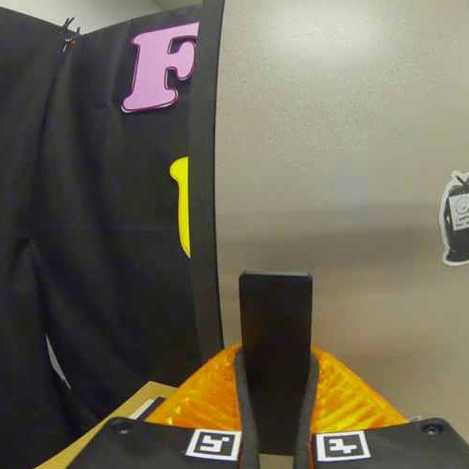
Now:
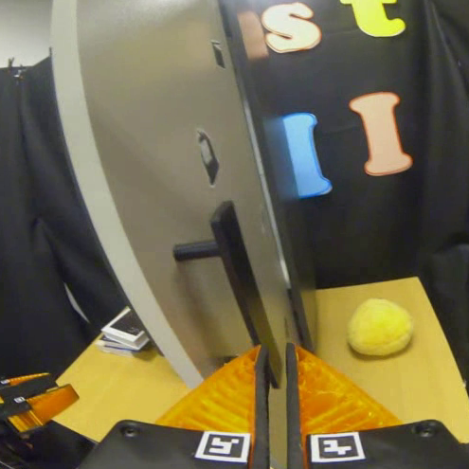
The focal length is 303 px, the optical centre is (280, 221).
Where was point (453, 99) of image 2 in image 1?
out of view
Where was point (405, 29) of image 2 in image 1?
out of view
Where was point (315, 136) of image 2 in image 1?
hidden
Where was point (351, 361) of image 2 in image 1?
out of view
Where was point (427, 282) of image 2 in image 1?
hidden
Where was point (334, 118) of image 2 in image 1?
hidden
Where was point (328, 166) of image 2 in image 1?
hidden
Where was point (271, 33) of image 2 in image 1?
hidden
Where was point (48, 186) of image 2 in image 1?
[56, 190]
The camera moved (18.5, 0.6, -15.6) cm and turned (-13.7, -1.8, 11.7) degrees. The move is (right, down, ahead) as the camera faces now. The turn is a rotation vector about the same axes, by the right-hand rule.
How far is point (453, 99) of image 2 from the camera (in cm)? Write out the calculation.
In image 1: out of view, so can't triangulate
Estimated depth ~ 75.5 cm
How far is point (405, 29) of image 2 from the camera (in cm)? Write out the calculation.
In image 1: out of view, so can't triangulate
Estimated depth ~ 75.1 cm
